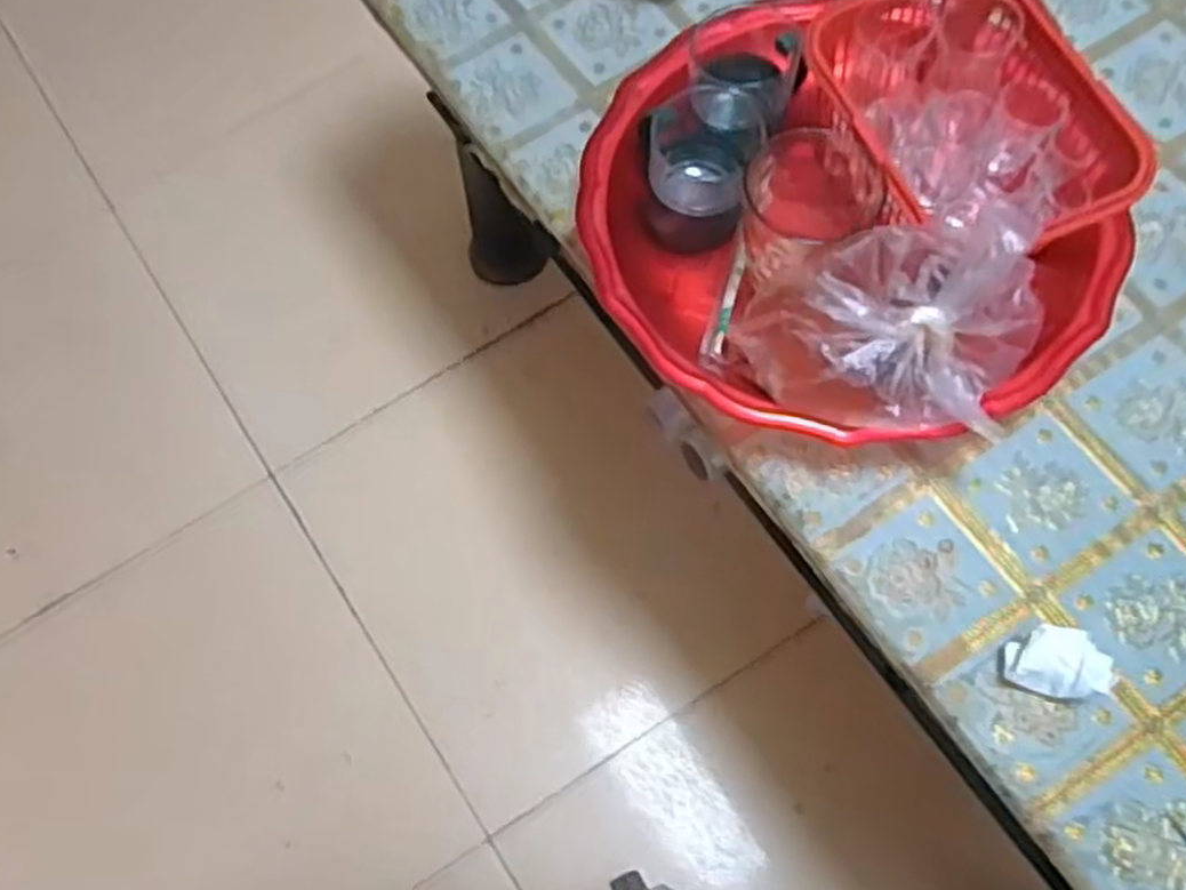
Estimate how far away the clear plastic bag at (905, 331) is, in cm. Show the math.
Endpoints: (732, 323), (1042, 323)
Real size ~ 18.5 cm
Size in pixels = 1042 - 732 = 310 px
Focal length ~ 900 px
Distance from the camera = focal length * real size / size in pixels = 900 * 18.5 / 310 = 53.7 cm
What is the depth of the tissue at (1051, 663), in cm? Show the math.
Endpoints: (1001, 653), (1116, 675)
Real size ~ 6.9 cm
Size in pixels = sqrt((1116 - 1001)**2 + (675 - 653)**2) = 117 px
Distance from the camera = focal length * real size / size in pixels = 900 * 6.9 / 117 = 53.1 cm
